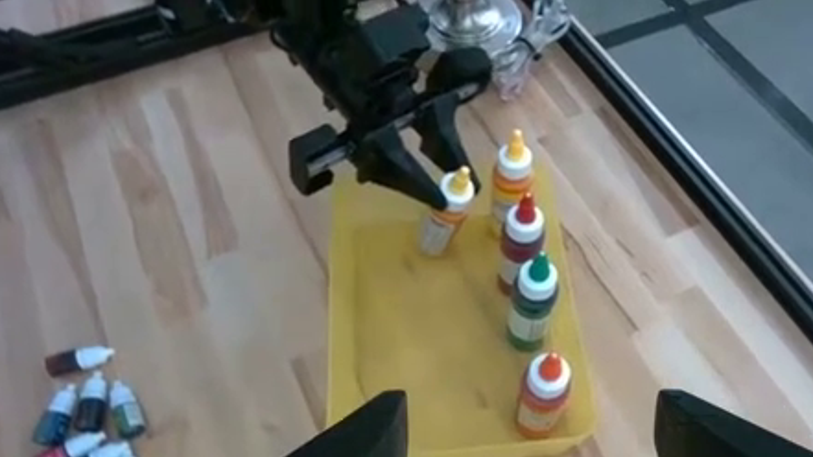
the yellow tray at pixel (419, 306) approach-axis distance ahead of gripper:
397 millimeters
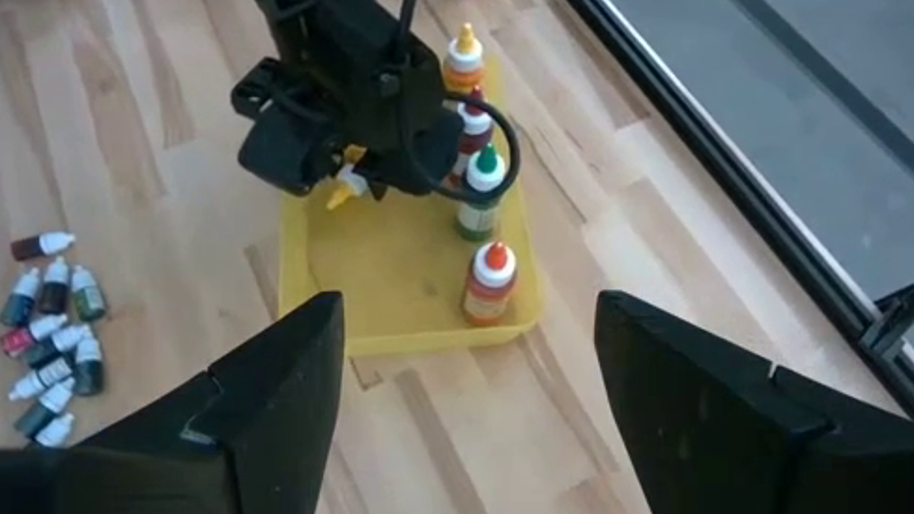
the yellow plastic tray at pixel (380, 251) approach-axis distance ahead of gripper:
377 millimeters
